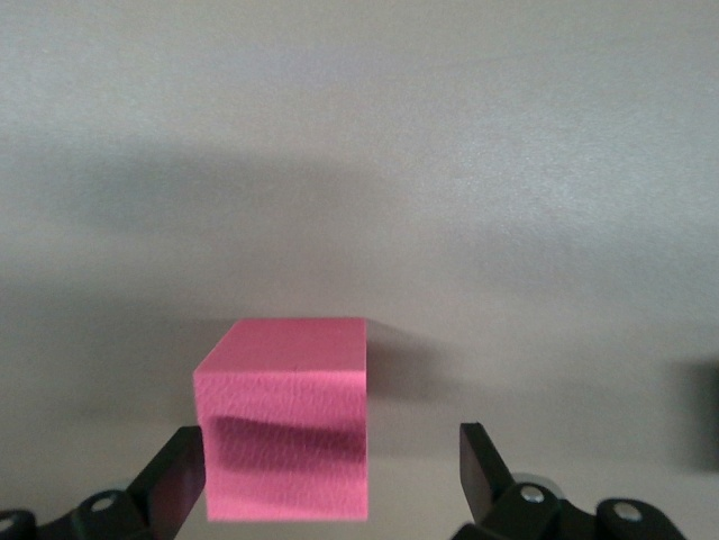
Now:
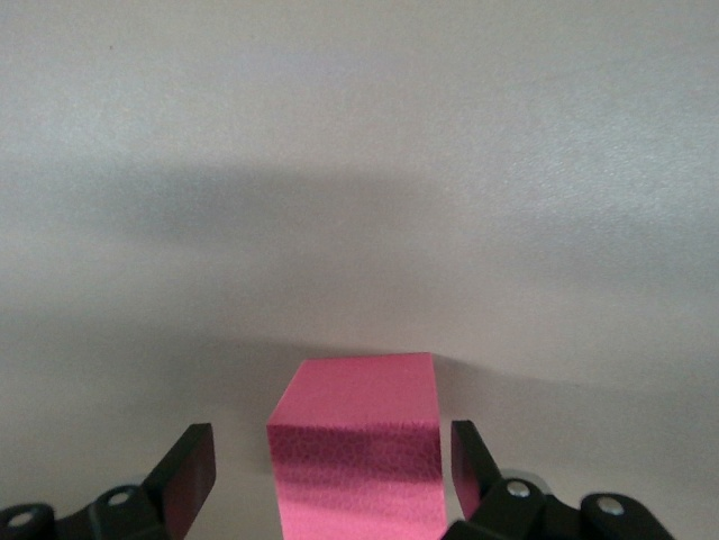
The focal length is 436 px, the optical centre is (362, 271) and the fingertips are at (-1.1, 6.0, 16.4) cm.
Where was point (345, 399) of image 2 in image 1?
[277, 353]
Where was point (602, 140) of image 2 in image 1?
[520, 125]
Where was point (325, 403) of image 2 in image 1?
[256, 355]
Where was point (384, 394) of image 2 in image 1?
[316, 350]
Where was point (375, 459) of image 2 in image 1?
[301, 410]
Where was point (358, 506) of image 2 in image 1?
[281, 458]
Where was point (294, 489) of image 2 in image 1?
[217, 440]
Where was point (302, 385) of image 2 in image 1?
[236, 339]
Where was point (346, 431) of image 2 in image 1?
[274, 380]
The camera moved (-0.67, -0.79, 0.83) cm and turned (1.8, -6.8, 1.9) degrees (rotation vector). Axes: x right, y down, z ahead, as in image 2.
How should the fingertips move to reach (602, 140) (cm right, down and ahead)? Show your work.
In image 1: (520, 125)
Lens distortion: small, but the parallax is too slight for a reliable depth
Estimated depth ≈ 17.1 cm
Right of the camera = (x - centre x) × depth / focal length = (602 - 362) × 17.1 / 436 = 9.4 cm
Down from the camera = (y - centre y) × depth / focal length = (140 - 271) × 17.1 / 436 = -5.1 cm
From the fingertips = (right, down, depth) - fingertips = (9.4, -5.1, 17.1) - (-1.1, 6.0, 16.4) = (10.5, -11.1, 0.7) cm
Between the fingers? no
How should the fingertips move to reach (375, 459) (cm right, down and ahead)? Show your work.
In image 1: (301, 410)
Lens distortion: small
Without the rotation = (301, 410) rotated by (-1.8, 6.8, -1.9) degrees = (358, 425)
Parallax in y = 425 - 459 = -34 px
Pixels from centre = 425 - 271 = 154 px
Depth = (focal length × move down - pixels from centre × move ahead) / parallax = (436 × (-0.79) - 154 × 0.83) / (-34) = (-344.44 - 127.82) / (-34) = -472.26 / (-34) = 13.9 cm
Right of the camera = (x - centre x) × depth / focal length = (375 - 362) × 13.9 / 436 = 0.4 cm
Down from the camera = (y - centre y) × depth / focal length = (459 - 271) × 13.9 / 436 = 6.0 cm
From the fingertips = (right, down, depth) - fingertips = (0.4, 6.0, 13.9) - (-1.1, 6.0, 16.4) = (1.5, 0.0, -2.5) cm
Between the fingers? yes
